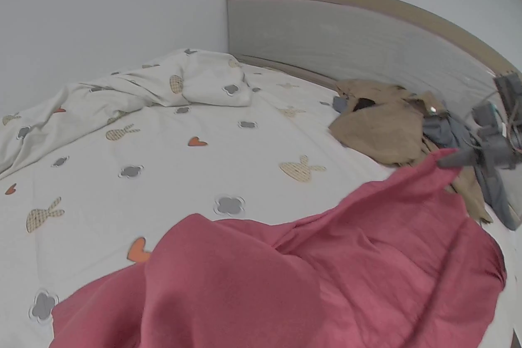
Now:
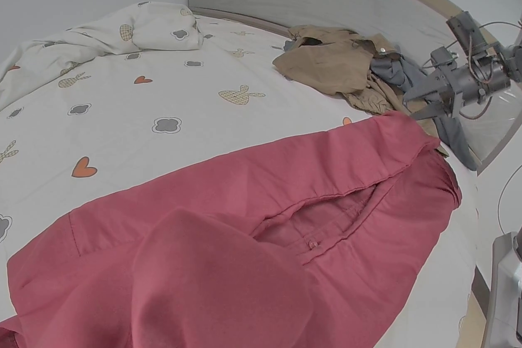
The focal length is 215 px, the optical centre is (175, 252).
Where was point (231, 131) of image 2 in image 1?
[298, 217]
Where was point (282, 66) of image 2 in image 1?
[339, 132]
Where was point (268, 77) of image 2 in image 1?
[324, 144]
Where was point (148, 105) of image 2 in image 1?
[207, 176]
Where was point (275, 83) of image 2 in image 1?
[333, 152]
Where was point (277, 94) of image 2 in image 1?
[337, 166]
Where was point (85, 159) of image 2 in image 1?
[141, 240]
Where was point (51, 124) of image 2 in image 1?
[100, 184]
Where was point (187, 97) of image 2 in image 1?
[247, 169]
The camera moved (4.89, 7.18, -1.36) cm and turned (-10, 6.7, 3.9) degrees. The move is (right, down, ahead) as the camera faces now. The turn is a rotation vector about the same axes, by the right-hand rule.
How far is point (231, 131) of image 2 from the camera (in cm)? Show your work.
Match in image 1: (298, 217)
Lens distortion: too large to triangulate
Estimated depth ≈ 28.3 cm
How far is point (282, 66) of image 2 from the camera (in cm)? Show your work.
Match in image 1: (339, 132)
Lens distortion: too large to triangulate
Estimated depth ≈ 34.6 cm
